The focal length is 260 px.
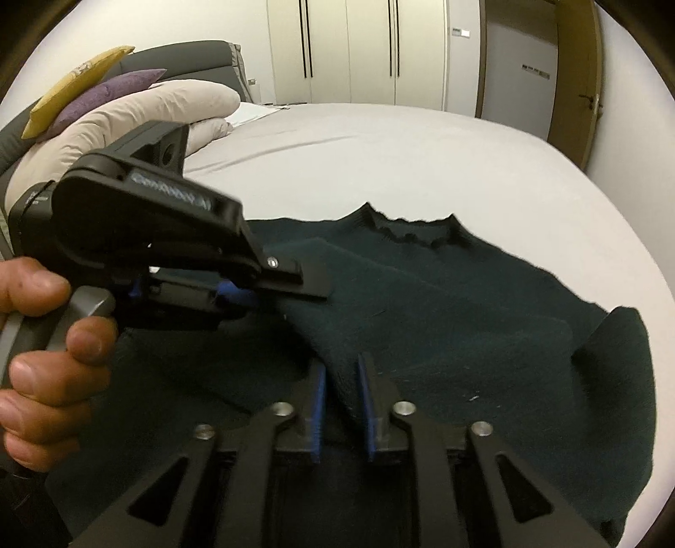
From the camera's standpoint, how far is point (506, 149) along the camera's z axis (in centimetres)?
55.8

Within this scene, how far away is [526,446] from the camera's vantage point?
92 mm

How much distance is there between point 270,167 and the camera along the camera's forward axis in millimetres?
444

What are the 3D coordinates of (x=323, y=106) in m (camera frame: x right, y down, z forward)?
(-0.076, -0.988, 1.122)

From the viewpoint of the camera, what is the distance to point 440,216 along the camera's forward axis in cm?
29.0

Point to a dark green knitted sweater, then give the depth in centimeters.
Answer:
(443, 304), 16.5 centimeters

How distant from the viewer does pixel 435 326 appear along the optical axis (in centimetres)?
15.4

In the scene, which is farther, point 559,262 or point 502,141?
point 502,141

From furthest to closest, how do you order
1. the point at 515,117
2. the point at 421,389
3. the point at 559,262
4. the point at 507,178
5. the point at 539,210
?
the point at 515,117
the point at 507,178
the point at 539,210
the point at 559,262
the point at 421,389

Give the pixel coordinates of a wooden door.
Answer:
[578, 76]

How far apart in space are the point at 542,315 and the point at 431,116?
3.429 feet

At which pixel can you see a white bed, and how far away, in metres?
(379, 160), 0.432 metres

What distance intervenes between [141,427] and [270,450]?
120 mm

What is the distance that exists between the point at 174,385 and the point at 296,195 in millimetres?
293

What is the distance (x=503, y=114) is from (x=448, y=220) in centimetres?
330.5

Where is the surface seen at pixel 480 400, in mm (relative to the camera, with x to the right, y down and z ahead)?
(79, 60, 118)

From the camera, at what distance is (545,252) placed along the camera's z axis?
0.236 meters

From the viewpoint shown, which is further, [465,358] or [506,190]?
[506,190]

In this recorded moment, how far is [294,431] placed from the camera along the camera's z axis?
2.80 inches

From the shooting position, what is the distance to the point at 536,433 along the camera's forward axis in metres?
0.095
